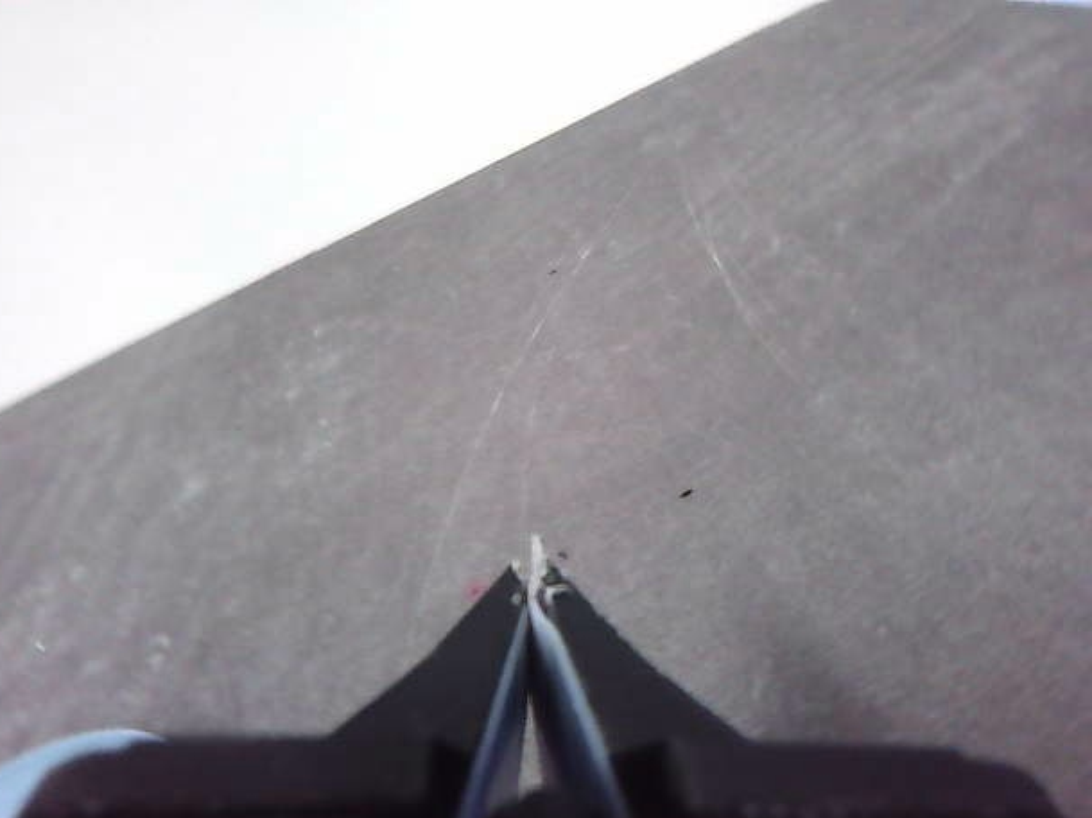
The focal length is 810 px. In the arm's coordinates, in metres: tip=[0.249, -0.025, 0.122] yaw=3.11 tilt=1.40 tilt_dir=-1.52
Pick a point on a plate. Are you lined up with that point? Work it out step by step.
Plate: pixel (17, 779)
Spot straight below the gripper: below the image
Gap right in the image ≈ -0.244 m
Gap up in the image ≈ 0.084 m
Image right, in the arm's axes = (cos(yaw), sin(yaw)) = (cos(3.11), sin(3.11)) = (-1.000, 0.032)
Image up, in the arm's axes = (-sin(yaw), cos(yaw)) = (-0.032, -1.000)
Move = gap right × image right + gap up × image up = -0.244 × (-1.000, 0.032) + 0.084 × (-0.032, -1.000) = (0.241, -0.092) m
New position = tip + move = (0.249, -0.025) + (0.241, -0.092) = (0.490, -0.117) m
Distance to move = √(0.241² + (-0.092)²) = 0.258 m
Lined up (within 0.02 m)? 0.258 ≥ 0.02, so no
